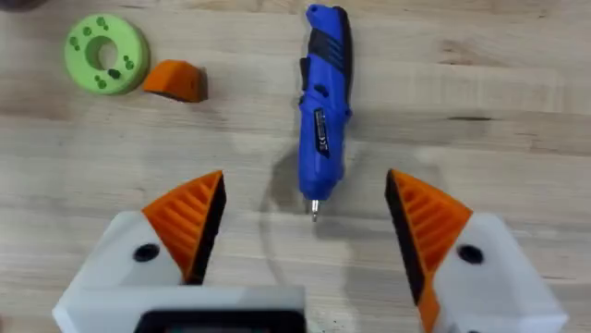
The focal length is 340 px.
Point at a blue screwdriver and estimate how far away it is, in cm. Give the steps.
Position in the image: (327, 63)
Edge pixels: (301, 112), (351, 113)
Apparent size = sqrt((351 - 301)^2 + (113 - 112)^2) = 50 px
Actual size: about 5.3 cm
Distance from the camera = focal length * actual size / apparent size = 340 * 5.3 / 50 = 36.0 cm
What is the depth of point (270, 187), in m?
0.392
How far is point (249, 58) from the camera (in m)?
0.385
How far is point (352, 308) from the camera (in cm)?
39.4
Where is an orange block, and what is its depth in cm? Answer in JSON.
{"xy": [175, 80], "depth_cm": 32.7}
